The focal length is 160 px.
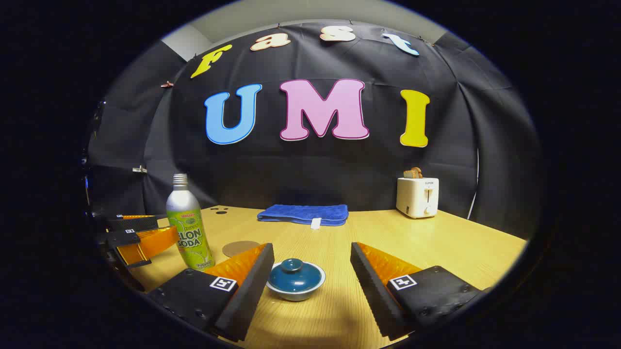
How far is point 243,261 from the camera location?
10.3 cm

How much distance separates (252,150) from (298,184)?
10.98 inches

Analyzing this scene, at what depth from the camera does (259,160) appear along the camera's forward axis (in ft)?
2.211

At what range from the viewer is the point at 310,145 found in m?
0.642

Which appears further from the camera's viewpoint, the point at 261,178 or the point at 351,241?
the point at 261,178

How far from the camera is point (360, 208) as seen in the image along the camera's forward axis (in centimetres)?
69.5

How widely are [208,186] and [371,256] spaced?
0.878m

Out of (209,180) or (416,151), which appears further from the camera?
(209,180)

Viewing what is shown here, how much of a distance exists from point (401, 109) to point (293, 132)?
498mm

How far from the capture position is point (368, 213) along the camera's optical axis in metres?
0.651

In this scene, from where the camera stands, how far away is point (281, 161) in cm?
66.8

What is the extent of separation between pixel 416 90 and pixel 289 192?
2.725ft

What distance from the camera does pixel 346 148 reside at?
630 millimetres

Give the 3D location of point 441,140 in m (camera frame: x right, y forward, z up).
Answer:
(0.614, 0.525, 0.202)

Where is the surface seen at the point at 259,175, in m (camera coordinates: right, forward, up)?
(-0.243, 0.695, 0.015)

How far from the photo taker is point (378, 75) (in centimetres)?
51.6

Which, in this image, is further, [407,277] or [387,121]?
[387,121]

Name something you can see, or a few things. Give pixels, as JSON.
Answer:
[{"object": "bench", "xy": [436, 247]}]
